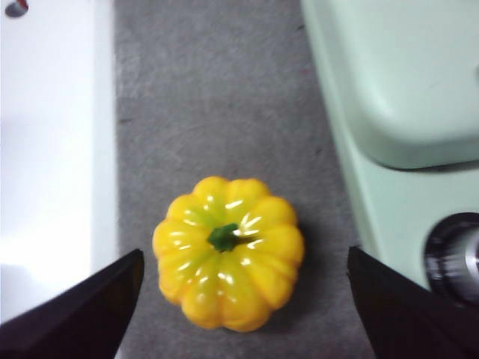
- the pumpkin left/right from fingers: left 0.9 cm
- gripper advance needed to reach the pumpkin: 3.5 cm
